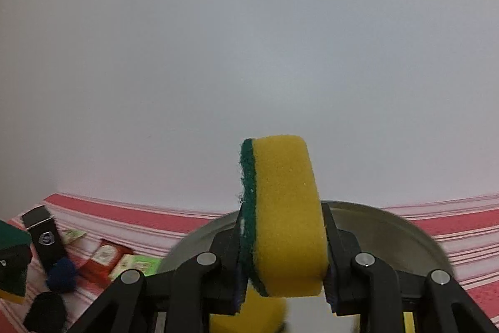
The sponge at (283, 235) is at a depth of 8.3 cm.
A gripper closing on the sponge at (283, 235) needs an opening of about 2.9 cm.
